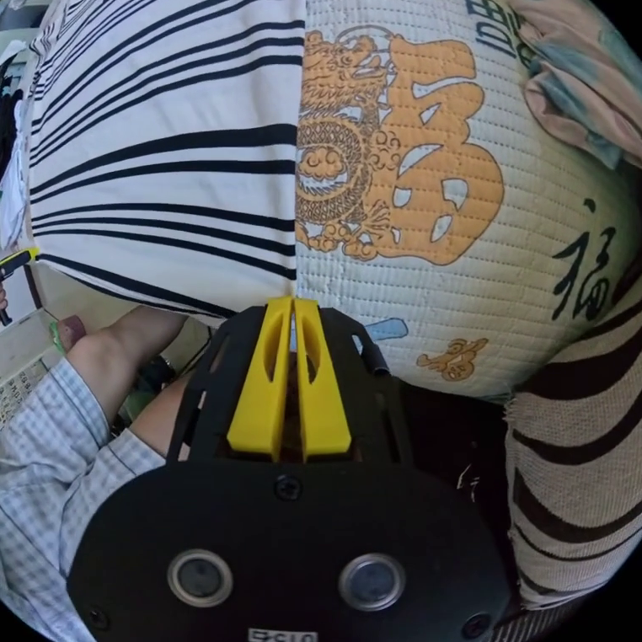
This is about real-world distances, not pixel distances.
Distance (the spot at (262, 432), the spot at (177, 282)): 17.6 centimetres.
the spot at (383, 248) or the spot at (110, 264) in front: The spot at (383, 248).
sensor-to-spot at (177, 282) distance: 18.3 centimetres.
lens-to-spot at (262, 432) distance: 6.2 centimetres.
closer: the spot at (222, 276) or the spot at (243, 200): The spot at (243, 200).
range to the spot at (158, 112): 10.8 centimetres.
